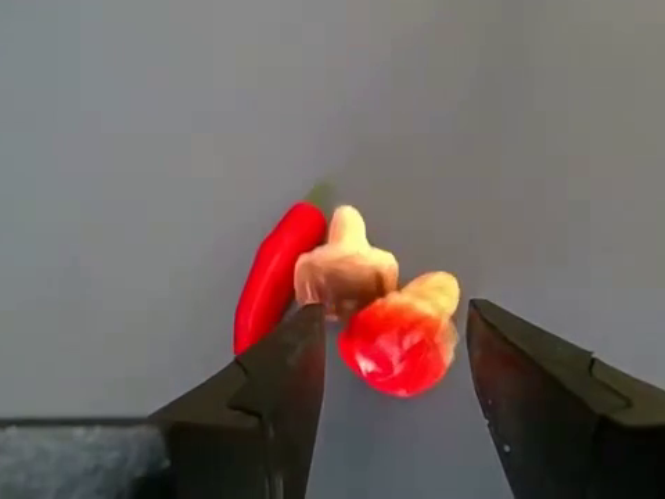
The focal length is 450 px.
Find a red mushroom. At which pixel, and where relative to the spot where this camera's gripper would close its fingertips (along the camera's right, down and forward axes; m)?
[396,340], offset (0.001, 0.003, -0.005)

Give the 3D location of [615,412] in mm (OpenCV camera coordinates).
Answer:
(37, 21, 57)

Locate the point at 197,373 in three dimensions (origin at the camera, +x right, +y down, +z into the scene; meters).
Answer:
(-0.040, 0.037, 0.135)

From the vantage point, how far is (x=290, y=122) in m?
0.170

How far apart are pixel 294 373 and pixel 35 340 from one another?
0.124 m

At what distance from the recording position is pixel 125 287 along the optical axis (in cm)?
15.5

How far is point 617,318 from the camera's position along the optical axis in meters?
0.114

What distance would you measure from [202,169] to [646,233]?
14.6 centimetres

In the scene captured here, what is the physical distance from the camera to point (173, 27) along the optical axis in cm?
21.4

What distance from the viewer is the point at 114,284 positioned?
0.513 feet

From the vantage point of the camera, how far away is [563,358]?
0.073 meters

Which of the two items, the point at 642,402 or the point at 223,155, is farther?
the point at 223,155

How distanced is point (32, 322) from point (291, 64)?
13.6cm

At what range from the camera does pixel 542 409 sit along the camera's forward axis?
0.071 m

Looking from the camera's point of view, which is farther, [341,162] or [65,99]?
[65,99]

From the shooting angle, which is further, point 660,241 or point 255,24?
point 255,24

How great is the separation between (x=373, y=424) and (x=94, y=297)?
105 millimetres

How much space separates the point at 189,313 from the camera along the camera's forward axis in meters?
0.145
